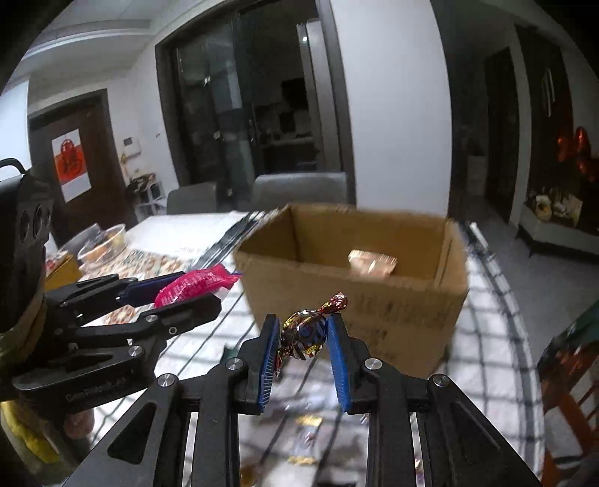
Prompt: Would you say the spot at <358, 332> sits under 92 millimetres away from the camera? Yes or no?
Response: no

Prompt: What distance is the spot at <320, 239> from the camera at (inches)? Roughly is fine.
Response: 14 inches

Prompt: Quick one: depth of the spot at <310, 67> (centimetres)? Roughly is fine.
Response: 120 centimetres

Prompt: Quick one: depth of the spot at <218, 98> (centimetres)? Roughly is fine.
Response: 139 centimetres

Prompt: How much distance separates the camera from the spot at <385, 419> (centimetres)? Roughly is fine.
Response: 5 centimetres

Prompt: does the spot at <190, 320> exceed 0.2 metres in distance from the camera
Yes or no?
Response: no

